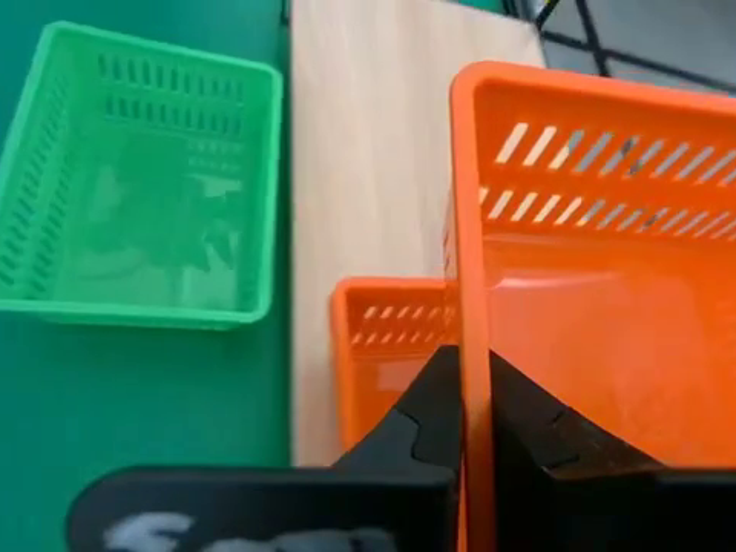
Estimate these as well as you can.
In terms of depth, which comes first from the camera: the spot at pixel (436, 227) or the spot at pixel (256, 40)? Use a full sentence.
For the spot at pixel (436, 227) versus the spot at pixel (256, 40), closer to the camera is the spot at pixel (436, 227).
Along the viewing direction, how far away is the spot at pixel (531, 140)? I need it in cm. Use a full sentence.
Measured from the camera, the spot at pixel (531, 140) is 13cm away.
Less than 7.2cm between the lens and the spot at pixel (630, 430)? True or false?
false
Which is farther away in this picture, the spot at pixel (630, 396) or the spot at pixel (19, 445)? Use a full sentence.
Between the spot at pixel (630, 396) and the spot at pixel (19, 445), the more distant from the lens is the spot at pixel (19, 445).
